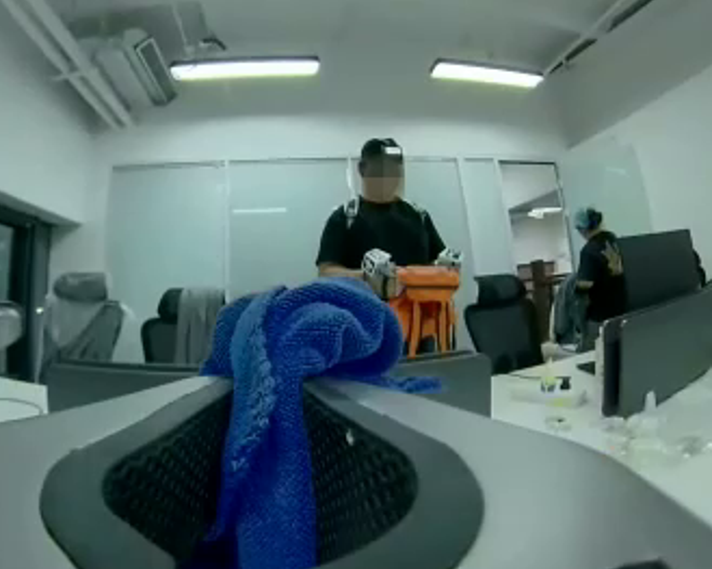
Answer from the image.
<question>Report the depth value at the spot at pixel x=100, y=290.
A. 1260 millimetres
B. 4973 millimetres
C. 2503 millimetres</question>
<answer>A.</answer>
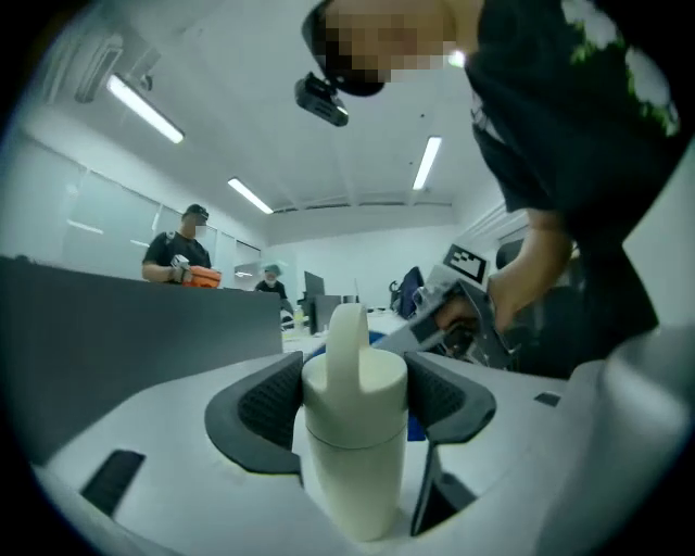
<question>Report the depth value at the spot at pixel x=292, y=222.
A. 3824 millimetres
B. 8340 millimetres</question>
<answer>A.</answer>
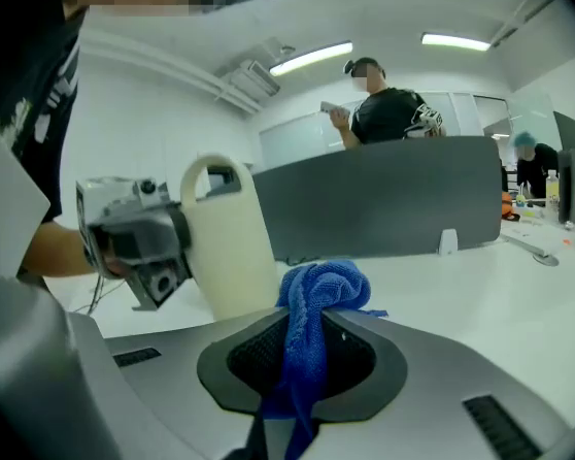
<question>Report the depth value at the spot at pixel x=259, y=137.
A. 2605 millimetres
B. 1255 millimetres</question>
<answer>A.</answer>
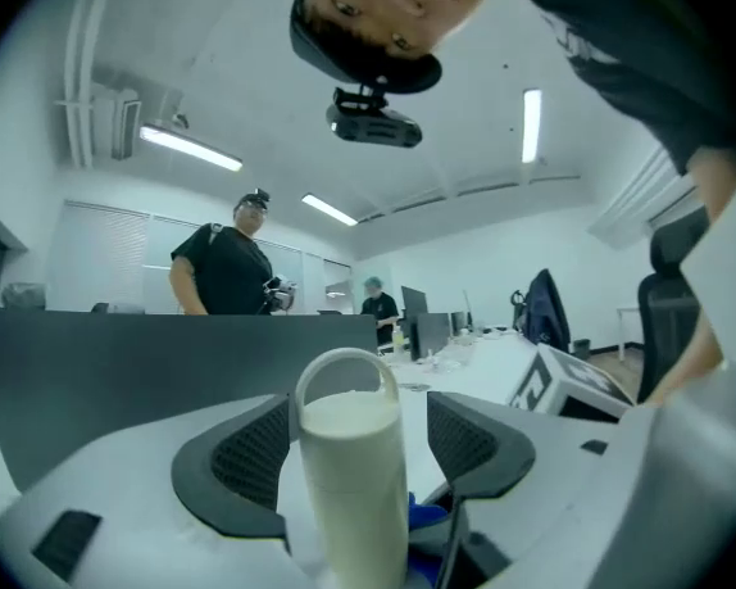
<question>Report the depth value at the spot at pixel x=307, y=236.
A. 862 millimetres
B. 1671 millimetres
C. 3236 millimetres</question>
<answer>C.</answer>
